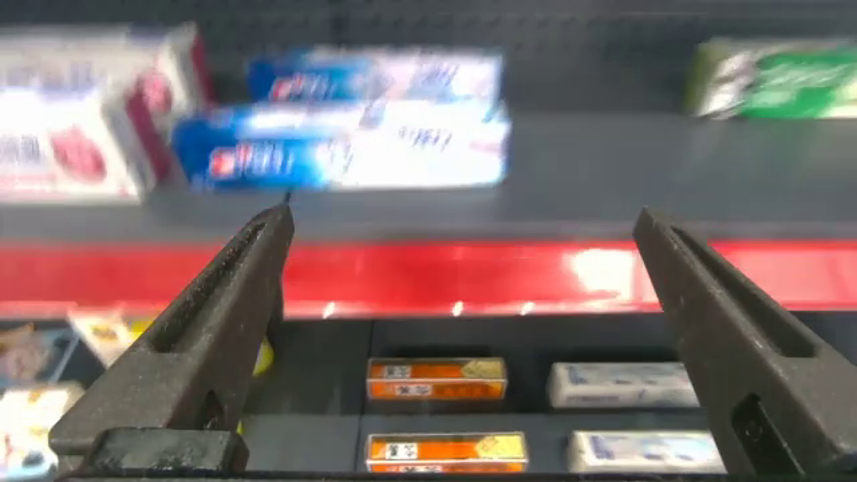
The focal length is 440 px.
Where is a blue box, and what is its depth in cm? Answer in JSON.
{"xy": [319, 72], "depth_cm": 31.3}
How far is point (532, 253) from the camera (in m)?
0.23
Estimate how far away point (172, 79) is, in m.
0.29
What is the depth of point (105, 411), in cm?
6.6
